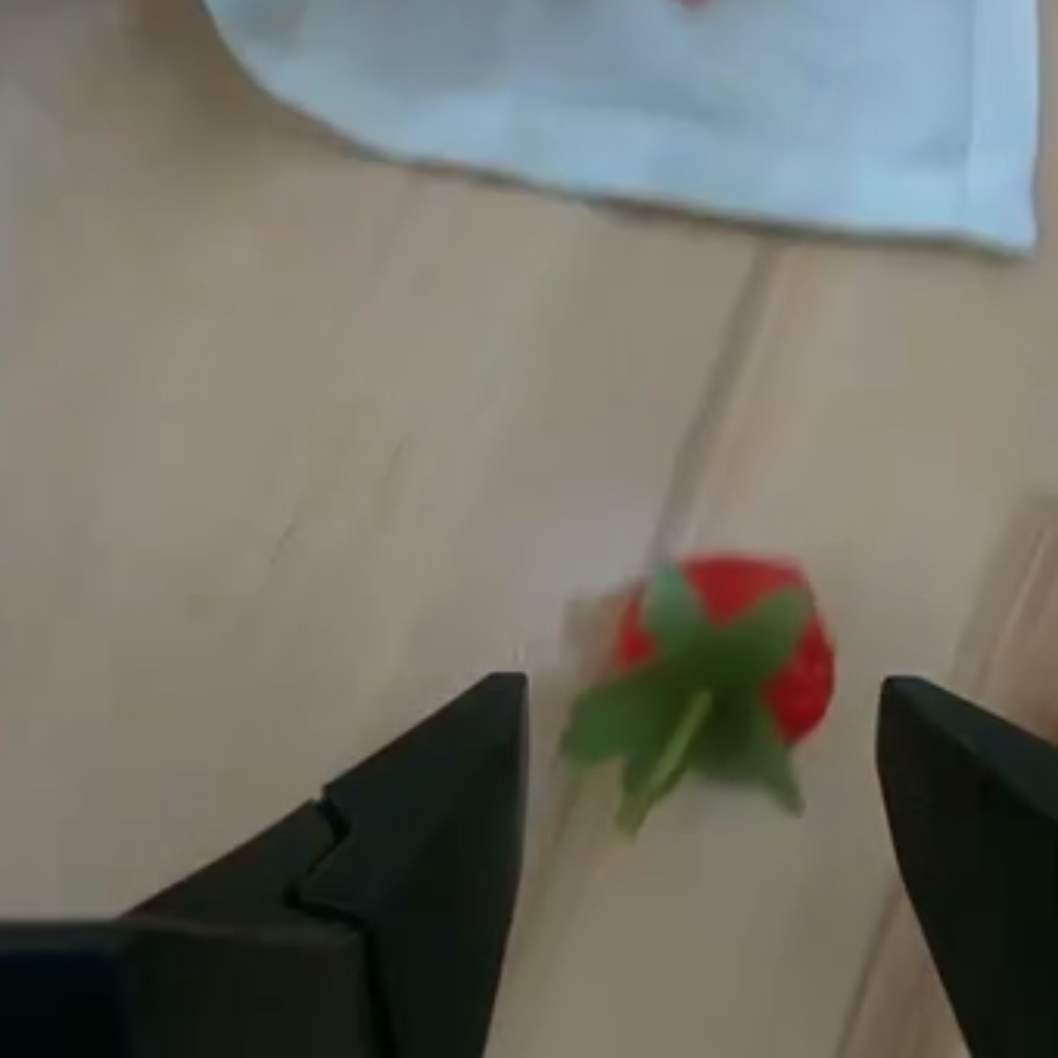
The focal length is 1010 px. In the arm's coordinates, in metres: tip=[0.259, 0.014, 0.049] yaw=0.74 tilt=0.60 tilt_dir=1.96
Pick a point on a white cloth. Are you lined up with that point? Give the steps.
White cloth: pixel (639, 98)
Spot straight below the gripper: (608, 730)
Error right in the image: about 0.004 m
Error up in the image: about 0.106 m
Image right, in the arm's axes = (cos(yaw), sin(yaw)) = (cos(0.74), sin(0.74)) = (0.738, 0.674)
Image up, in the arm's axes = (-sin(yaw), cos(yaw)) = (-0.674, 0.738)
Move = error right * image right + error up * image up = 0.004 * (0.738, 0.674) + 0.106 * (-0.674, 0.738) = (-0.068, 0.081) m
Goal = tip + move = (0.259, 0.014) + (-0.068, 0.081) = (0.191, 0.095) m
Distance to move = sqrt((-0.068)^2 + 0.081^2) = 0.106 m
Lined up (within 0.02 m)? 0.106 >= 0.02, so no
